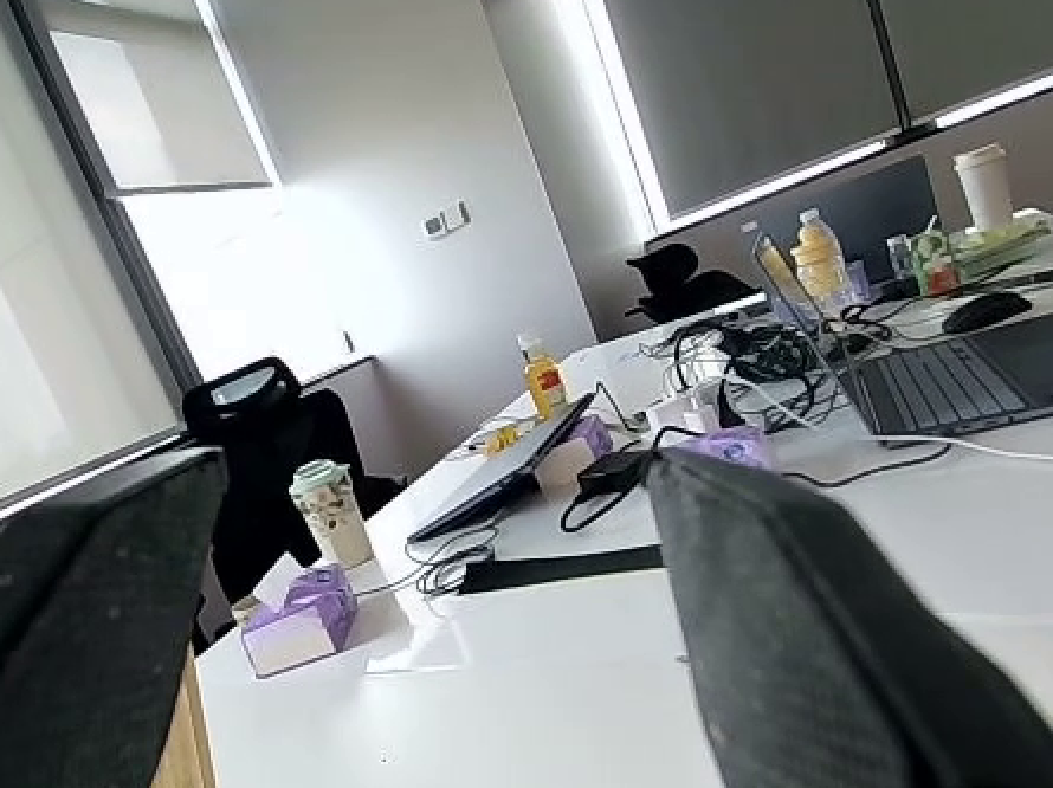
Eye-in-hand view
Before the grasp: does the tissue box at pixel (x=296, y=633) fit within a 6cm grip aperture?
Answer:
No
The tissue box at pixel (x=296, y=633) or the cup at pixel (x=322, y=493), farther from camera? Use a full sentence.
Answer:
Ranking the tissue box at pixel (x=296, y=633) and the cup at pixel (x=322, y=493) by depth, the farther comes out as the cup.
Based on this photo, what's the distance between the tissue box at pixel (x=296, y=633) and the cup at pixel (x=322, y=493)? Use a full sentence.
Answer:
As the crow flies, the tissue box at pixel (x=296, y=633) to the cup at pixel (x=322, y=493) is 25.6cm.
